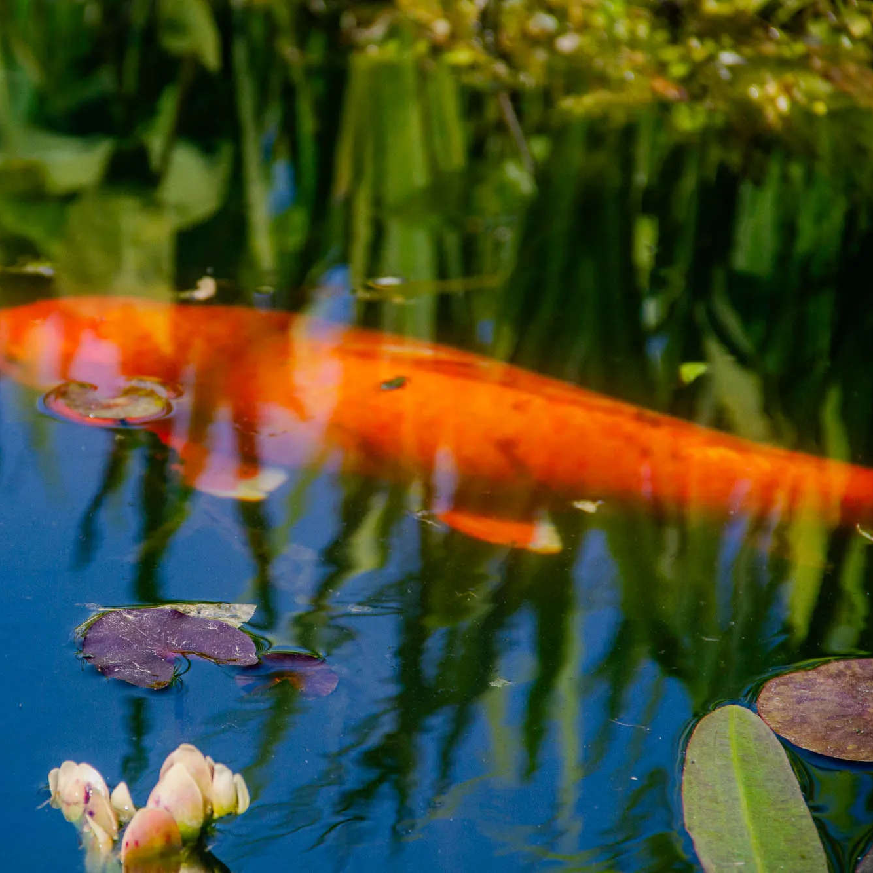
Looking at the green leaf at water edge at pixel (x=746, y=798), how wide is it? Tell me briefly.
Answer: Looks like 4.4 cm.
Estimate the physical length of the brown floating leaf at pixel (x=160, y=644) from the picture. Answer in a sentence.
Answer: I'd guess 6.9 cm.
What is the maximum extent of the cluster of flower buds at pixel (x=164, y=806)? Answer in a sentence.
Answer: My estimate is 6.8 cm.
